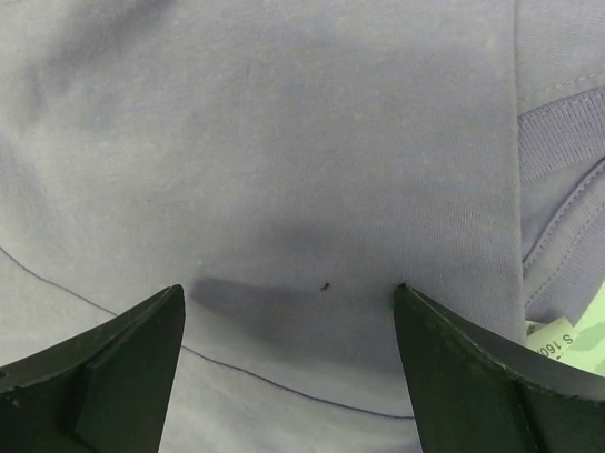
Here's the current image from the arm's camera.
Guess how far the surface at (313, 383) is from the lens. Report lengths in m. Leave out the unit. 0.159
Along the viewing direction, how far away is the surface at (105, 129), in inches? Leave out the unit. 5.8
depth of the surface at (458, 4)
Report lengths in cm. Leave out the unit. 11.8
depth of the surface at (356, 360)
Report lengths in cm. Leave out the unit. 15.1
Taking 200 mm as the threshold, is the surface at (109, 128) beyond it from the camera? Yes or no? No.
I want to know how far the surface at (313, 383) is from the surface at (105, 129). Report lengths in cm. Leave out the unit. 11.5
